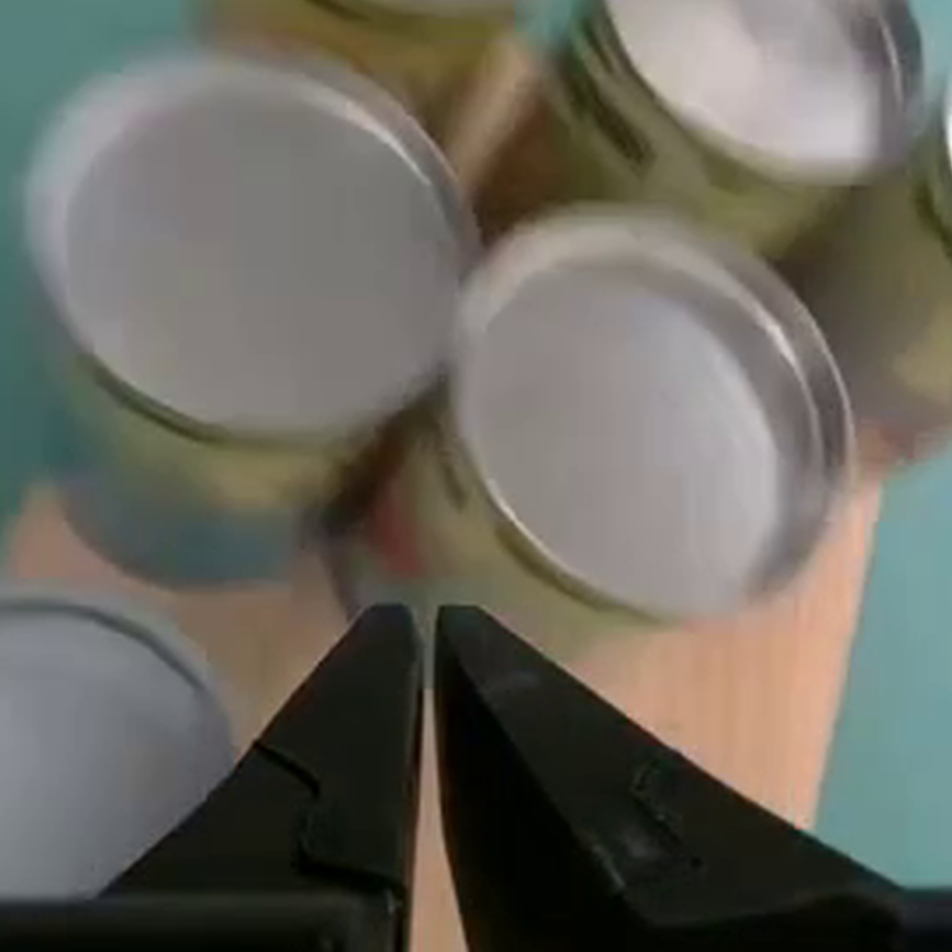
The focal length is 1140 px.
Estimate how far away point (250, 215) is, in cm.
16.9
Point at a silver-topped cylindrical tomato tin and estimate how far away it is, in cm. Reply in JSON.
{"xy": [621, 467], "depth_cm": 16.9}
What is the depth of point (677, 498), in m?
0.17
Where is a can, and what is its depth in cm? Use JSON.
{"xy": [250, 218], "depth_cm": 16.9}
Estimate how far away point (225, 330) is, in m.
0.16
